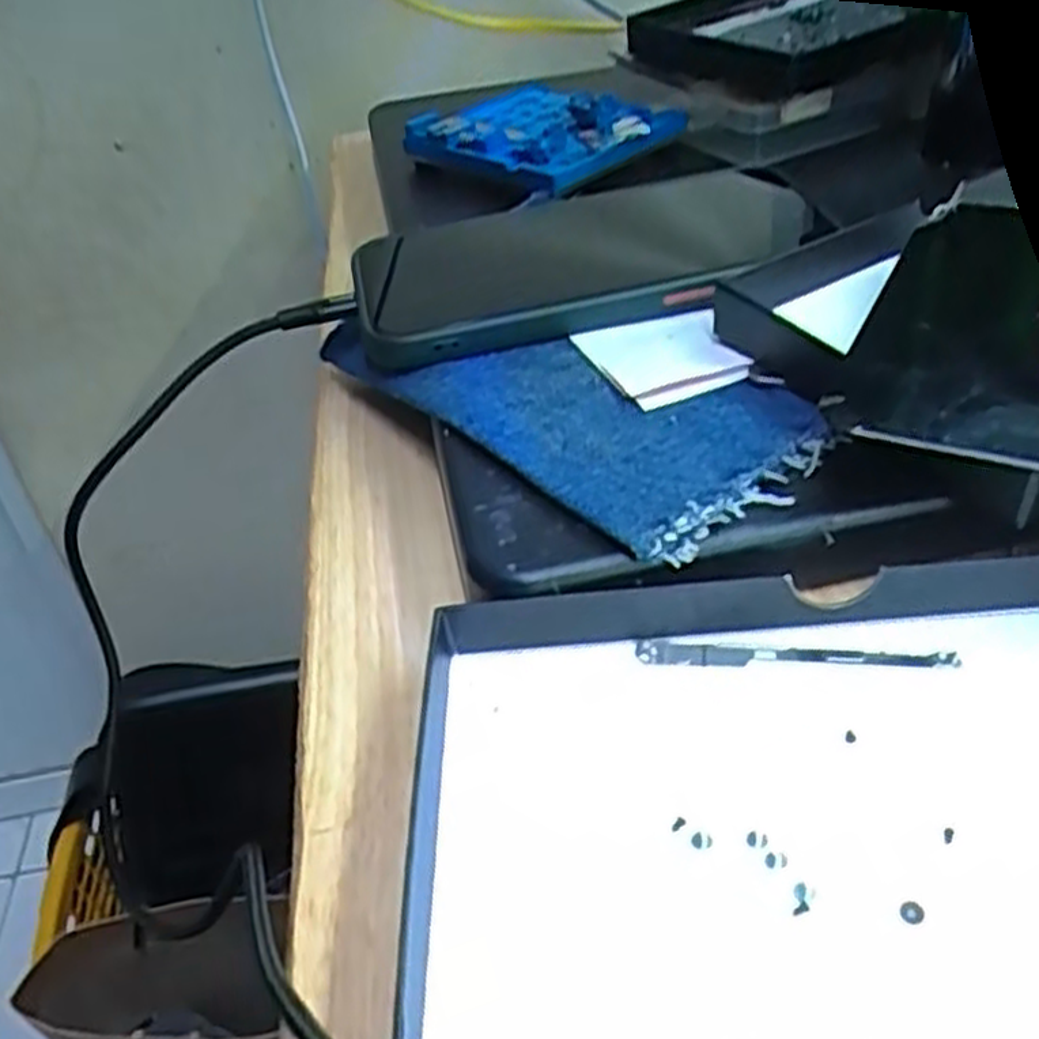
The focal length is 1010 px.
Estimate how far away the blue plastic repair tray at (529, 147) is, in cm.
40.3
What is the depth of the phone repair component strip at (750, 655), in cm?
21.8
